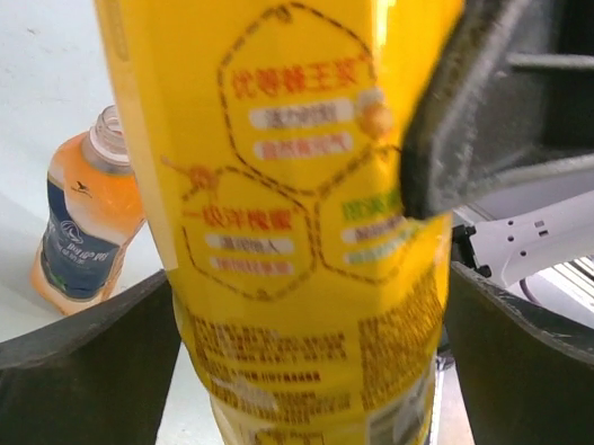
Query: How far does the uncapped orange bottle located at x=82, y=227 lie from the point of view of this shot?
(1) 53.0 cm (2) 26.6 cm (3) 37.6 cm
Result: (2)
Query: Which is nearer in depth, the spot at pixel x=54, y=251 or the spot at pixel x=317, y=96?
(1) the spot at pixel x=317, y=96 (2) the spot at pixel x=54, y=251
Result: (1)
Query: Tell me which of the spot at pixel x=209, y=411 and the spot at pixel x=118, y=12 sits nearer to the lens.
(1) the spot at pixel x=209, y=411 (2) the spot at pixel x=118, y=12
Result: (2)
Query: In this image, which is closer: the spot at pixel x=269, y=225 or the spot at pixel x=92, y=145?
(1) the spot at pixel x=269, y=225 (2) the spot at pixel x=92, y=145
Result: (1)
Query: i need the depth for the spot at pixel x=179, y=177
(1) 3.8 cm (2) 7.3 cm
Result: (2)
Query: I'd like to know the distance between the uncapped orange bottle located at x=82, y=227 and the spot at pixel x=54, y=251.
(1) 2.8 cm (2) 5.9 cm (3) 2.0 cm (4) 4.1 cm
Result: (2)
